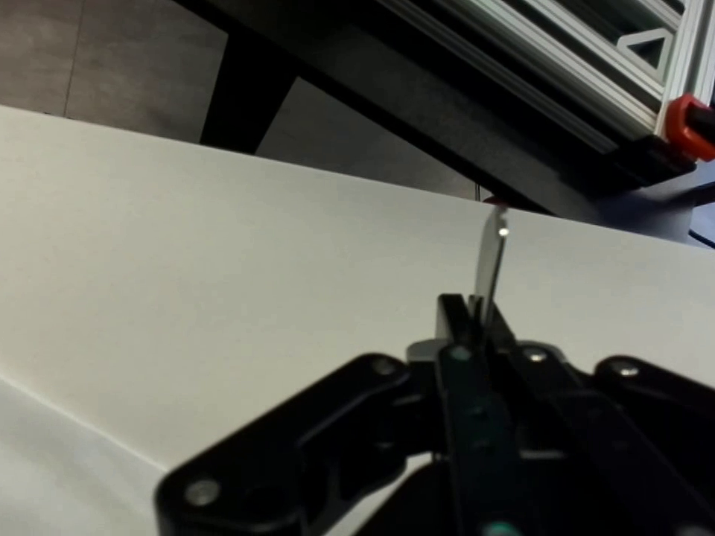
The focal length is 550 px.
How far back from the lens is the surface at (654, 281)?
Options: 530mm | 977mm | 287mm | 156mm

287mm

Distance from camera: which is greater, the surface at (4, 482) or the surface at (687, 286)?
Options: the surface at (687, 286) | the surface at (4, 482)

the surface at (687, 286)

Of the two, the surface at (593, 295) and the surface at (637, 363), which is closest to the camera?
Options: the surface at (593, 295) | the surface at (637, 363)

the surface at (637, 363)

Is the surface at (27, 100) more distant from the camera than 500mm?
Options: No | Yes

Yes

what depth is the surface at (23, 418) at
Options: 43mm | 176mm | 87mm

176mm

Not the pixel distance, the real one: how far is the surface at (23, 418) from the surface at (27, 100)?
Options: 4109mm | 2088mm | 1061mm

1061mm

